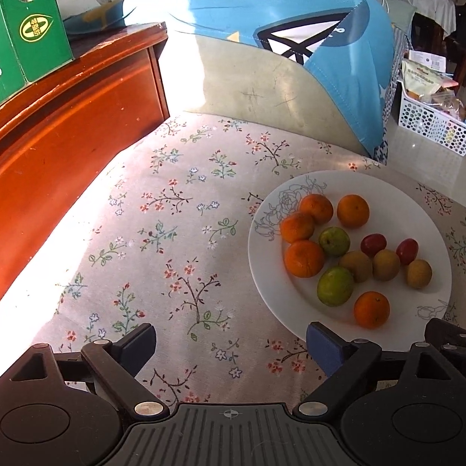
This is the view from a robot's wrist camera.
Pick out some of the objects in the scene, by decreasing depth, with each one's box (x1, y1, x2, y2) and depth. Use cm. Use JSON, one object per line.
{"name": "orange tangerine", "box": [336, 195, 370, 229], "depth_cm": 24.6}
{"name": "orange tangerine", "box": [299, 194, 334, 225], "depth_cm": 24.6}
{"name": "orange tangerine", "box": [280, 212, 315, 244], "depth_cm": 23.6}
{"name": "red date fruit", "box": [360, 234, 387, 258], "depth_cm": 23.5}
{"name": "red date fruit", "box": [396, 238, 419, 266], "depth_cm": 22.5}
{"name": "green fruit", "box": [318, 227, 350, 257], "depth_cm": 22.5}
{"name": "orange tangerine", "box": [284, 240, 326, 278], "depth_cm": 22.4}
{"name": "white plate", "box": [248, 170, 452, 351], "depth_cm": 22.3}
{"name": "brown kiwi fruit", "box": [338, 250, 373, 283], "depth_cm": 21.8}
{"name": "brown kiwi fruit", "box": [373, 249, 401, 281], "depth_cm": 21.6}
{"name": "brown kiwi fruit", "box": [406, 259, 433, 289], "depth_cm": 20.8}
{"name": "green fruit", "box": [317, 266, 354, 307], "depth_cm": 20.8}
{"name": "orange tangerine", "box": [353, 291, 391, 329], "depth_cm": 19.6}

